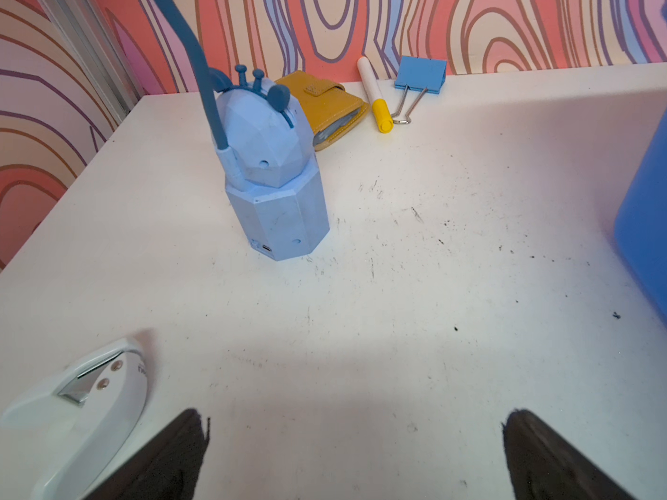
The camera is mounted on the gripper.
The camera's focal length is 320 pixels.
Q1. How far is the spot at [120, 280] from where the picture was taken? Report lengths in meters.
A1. around 0.231 meters

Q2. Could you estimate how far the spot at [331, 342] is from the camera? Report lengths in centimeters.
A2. around 18.5 centimeters

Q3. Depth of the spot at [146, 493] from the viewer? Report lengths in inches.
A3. around 2.9 inches

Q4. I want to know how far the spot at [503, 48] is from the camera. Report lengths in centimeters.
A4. around 36.7 centimeters

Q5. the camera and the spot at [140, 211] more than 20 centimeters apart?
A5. yes

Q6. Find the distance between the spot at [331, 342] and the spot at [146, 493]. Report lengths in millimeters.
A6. around 118 millimeters

